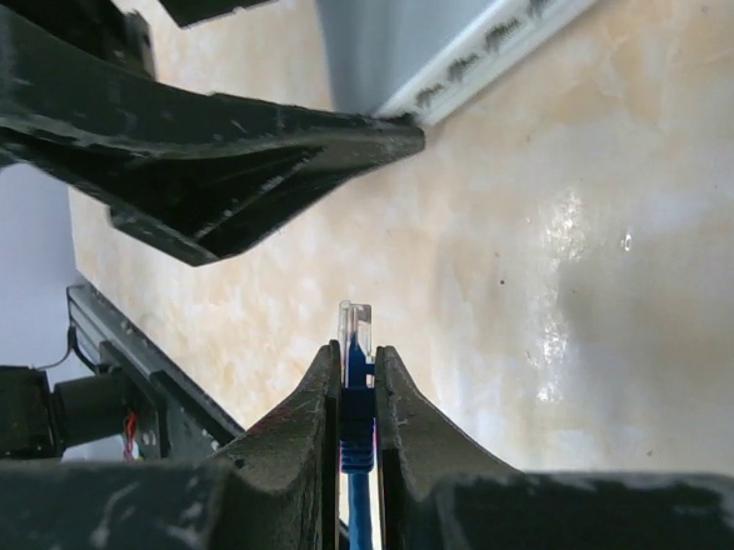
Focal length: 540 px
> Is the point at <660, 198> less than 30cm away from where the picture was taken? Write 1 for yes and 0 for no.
1
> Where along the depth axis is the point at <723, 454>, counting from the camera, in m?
0.125m
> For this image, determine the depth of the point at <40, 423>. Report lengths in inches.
18.1in
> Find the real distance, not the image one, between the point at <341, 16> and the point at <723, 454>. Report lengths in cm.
16.7cm
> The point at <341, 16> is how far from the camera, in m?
0.179m
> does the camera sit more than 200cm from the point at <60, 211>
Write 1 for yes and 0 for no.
0
